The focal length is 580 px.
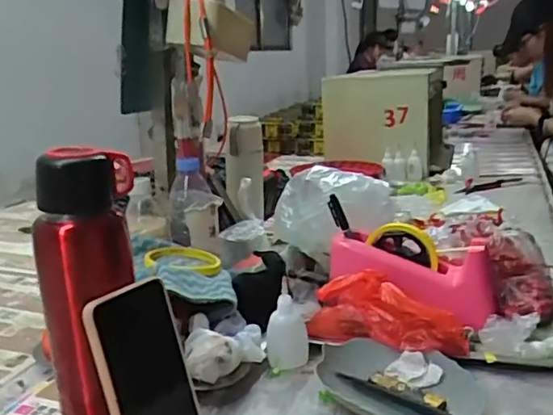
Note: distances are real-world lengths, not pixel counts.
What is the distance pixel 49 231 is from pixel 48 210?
17 mm

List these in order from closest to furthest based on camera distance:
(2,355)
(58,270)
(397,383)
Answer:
(58,270) → (397,383) → (2,355)

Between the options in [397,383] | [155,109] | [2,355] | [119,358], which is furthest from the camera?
[155,109]

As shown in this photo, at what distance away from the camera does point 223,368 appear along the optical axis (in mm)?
590

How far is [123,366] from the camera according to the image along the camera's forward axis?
640 mm

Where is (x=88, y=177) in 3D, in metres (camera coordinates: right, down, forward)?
(-0.149, -0.024, 0.461)

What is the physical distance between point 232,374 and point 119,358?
0.443 feet

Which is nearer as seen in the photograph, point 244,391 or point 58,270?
point 58,270

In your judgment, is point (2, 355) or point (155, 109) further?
point (155, 109)

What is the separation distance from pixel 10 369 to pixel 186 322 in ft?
0.721

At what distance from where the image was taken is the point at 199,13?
78.3 cm

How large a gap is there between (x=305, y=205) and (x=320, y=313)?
17.7cm

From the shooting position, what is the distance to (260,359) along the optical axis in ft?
2.005

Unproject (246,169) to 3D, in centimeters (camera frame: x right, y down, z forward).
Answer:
(-5.6, -7.1, 109.5)

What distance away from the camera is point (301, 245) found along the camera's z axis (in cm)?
76.7

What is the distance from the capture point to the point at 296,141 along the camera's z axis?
1915 mm

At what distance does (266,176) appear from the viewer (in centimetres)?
118.3

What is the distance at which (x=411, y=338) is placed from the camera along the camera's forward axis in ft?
1.974

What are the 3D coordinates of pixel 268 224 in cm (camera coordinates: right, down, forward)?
(-1.6, 3.4, 115.3)

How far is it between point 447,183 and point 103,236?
102.6 cm

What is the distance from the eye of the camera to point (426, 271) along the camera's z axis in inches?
26.72

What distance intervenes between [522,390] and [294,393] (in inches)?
8.70

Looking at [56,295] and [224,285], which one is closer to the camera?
[56,295]
